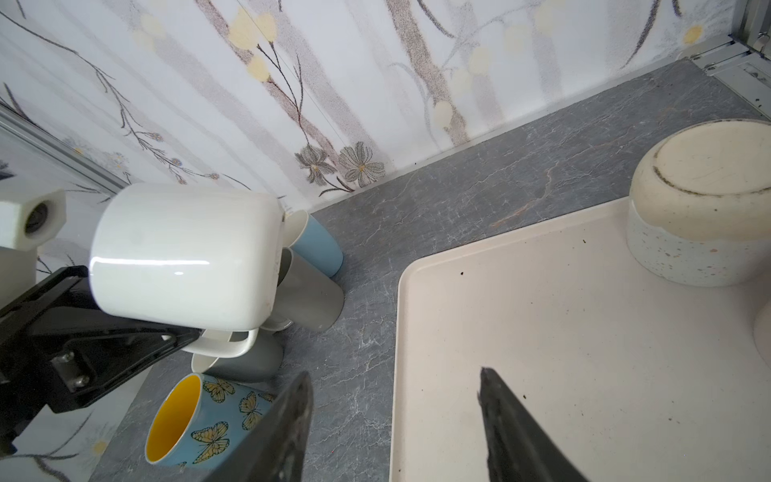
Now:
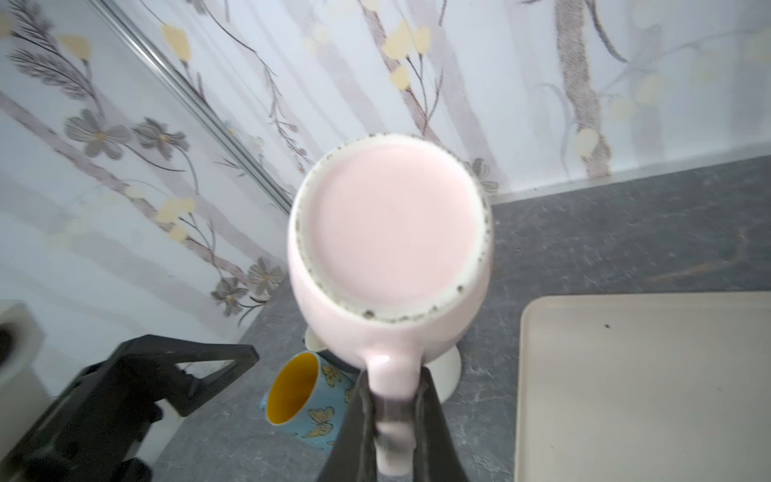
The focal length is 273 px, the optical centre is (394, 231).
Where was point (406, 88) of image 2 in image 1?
[268, 79]
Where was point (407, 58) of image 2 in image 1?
[259, 47]
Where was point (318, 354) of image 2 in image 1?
[203, 374]
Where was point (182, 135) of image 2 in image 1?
[3, 164]
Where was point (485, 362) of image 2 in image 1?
[374, 333]
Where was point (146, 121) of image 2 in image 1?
out of view
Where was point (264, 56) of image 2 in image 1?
[89, 57]
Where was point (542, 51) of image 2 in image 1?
[383, 32]
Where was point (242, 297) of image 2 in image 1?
hidden
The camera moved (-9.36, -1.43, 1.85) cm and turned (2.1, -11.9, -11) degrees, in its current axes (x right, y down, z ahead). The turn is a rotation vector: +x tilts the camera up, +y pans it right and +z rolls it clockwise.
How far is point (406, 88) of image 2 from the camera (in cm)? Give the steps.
Match in image 1: (268, 79)
Lens distortion: small, but non-square pixels can throw off triangulation
Depth by eye ≈ 51.5 cm
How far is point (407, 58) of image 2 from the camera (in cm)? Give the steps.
Match in image 1: (259, 47)
Lens distortion: small, but non-square pixels can throw off triangulation
Depth by eye ≈ 47.9 cm
